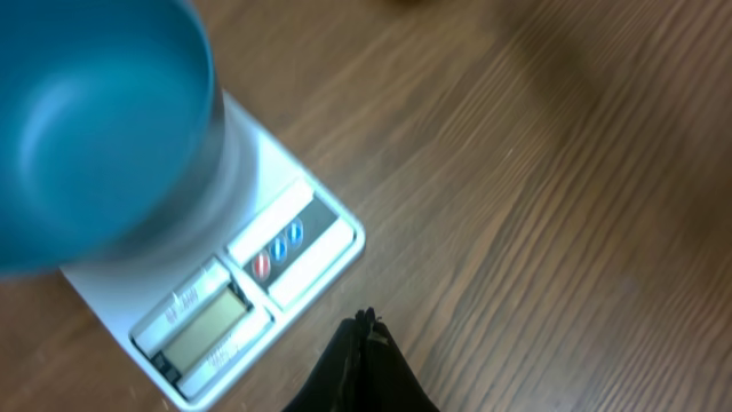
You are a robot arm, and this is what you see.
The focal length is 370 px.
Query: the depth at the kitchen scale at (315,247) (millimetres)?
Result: 240 millimetres
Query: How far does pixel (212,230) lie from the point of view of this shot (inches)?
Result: 9.3 inches
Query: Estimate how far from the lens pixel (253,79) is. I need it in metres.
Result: 0.293 metres
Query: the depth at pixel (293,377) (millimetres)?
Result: 232 millimetres
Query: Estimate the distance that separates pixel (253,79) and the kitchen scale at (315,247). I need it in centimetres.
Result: 14.9 centimetres
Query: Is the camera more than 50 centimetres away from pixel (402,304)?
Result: nope
